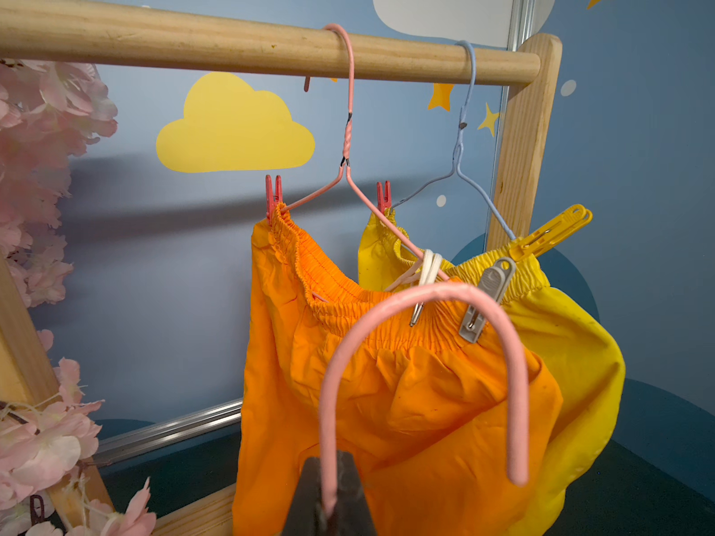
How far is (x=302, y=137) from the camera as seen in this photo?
1.656ft

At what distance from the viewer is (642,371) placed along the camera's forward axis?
0.576 metres

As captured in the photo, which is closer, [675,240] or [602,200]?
[675,240]

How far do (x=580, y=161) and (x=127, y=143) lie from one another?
2.446ft

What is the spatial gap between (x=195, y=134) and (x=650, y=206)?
709 mm

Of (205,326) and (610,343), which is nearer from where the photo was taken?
(610,343)

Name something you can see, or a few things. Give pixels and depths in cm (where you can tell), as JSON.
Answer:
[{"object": "rail", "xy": [180, 42], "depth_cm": 18.5}, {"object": "pink hanger", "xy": [435, 291]}]

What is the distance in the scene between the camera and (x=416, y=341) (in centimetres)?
24.1

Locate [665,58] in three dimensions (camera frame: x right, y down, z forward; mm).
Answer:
(429, -275, 499)

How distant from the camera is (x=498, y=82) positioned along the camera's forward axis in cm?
33.4

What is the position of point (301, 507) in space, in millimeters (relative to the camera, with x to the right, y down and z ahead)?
(-13, 53, 66)

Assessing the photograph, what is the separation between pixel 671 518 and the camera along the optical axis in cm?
46.8

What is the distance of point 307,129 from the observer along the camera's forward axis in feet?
1.658

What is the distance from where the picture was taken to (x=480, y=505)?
214 mm

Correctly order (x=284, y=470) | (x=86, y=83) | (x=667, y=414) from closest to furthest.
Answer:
(x=86, y=83)
(x=284, y=470)
(x=667, y=414)

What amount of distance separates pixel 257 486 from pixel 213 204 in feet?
1.282

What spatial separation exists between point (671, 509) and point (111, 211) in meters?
0.932

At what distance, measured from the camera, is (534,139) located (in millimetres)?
367
